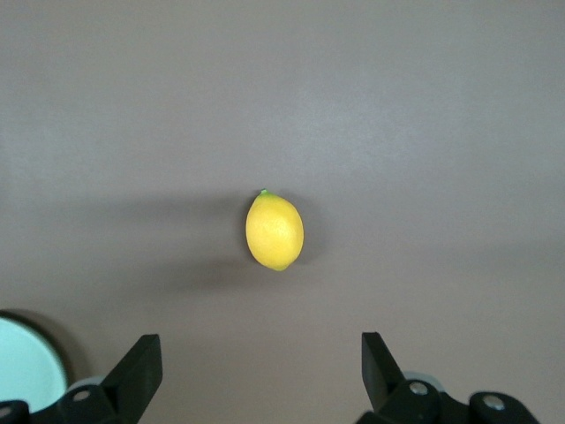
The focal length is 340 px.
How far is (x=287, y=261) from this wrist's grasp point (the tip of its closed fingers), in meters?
0.21

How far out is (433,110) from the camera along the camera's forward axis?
0.39 meters

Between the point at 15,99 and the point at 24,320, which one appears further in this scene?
the point at 24,320

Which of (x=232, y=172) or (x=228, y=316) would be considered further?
(x=228, y=316)

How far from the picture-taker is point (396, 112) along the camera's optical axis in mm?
392

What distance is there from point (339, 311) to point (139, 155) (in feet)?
1.01

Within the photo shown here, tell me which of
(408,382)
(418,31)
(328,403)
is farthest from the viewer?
(328,403)

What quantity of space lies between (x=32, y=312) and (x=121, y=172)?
218 millimetres

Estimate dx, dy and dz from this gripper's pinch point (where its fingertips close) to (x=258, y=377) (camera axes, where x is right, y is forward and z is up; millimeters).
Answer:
(-24, 279, -154)

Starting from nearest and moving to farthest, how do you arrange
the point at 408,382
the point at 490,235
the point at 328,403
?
the point at 408,382
the point at 490,235
the point at 328,403

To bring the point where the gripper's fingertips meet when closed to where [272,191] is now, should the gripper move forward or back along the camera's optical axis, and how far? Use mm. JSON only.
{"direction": "forward", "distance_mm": 243}

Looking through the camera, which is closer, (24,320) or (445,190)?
(445,190)

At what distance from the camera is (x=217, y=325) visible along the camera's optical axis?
432 mm

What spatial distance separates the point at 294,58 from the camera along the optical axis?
0.38 metres

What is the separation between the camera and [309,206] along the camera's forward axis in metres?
0.41

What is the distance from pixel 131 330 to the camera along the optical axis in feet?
1.42

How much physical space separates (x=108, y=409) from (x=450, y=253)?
409 mm

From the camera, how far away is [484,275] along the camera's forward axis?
0.42 meters

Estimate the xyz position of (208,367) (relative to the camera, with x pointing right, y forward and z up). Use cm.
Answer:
(-9.9, 44.1, -20.0)

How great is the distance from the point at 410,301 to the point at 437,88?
0.841ft

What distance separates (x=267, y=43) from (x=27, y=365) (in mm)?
495

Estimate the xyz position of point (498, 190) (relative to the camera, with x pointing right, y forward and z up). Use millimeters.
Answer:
(255, 405, 28)

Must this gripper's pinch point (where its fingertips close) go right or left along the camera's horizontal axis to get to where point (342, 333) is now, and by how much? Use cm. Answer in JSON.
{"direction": "right", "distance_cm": 8.4}

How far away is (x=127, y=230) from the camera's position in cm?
41.4

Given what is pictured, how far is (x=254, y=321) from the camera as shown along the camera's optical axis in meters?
0.43

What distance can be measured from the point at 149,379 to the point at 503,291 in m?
0.44

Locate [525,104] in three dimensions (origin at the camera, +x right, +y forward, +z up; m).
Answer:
(0.278, 0.390, 0.125)
